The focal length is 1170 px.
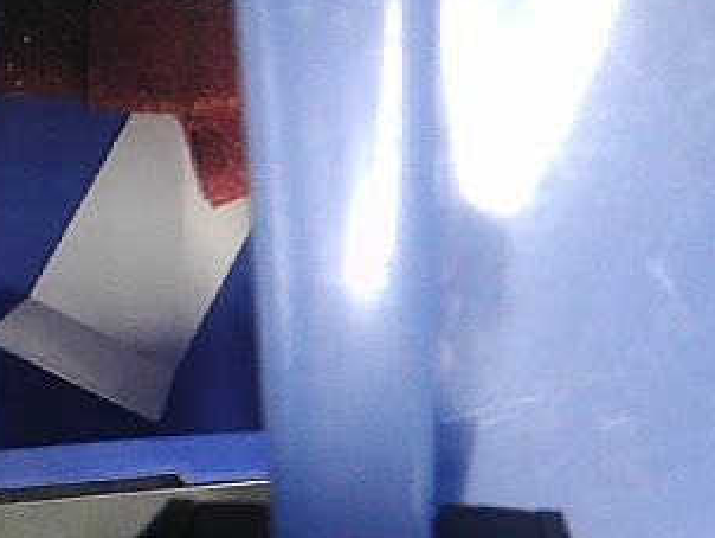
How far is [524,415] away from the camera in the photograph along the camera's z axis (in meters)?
0.146

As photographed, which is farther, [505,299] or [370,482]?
[505,299]

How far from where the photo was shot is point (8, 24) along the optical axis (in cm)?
44.8

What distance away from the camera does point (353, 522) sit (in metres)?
0.093

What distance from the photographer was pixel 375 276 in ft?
0.289

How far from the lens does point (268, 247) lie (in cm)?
8.7

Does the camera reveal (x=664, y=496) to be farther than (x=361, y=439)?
Yes

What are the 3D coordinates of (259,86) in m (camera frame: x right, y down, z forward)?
(-0.007, -0.013, 0.084)

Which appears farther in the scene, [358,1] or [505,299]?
[505,299]

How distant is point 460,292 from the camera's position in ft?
0.463

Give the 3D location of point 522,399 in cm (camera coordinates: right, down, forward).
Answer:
(2.1, 1.6, 14.6)

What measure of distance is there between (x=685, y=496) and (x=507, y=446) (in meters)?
0.028

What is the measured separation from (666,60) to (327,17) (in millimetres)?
70

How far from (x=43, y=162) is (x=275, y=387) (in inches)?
21.75

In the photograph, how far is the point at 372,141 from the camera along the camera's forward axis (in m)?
0.085

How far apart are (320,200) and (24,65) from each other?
1.360 feet

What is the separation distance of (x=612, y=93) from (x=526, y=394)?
3.8cm

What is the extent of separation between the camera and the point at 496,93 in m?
0.133

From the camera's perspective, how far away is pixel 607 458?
0.151m

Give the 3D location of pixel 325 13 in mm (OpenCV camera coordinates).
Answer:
(-2, -18, 82)

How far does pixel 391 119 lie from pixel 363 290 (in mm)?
13
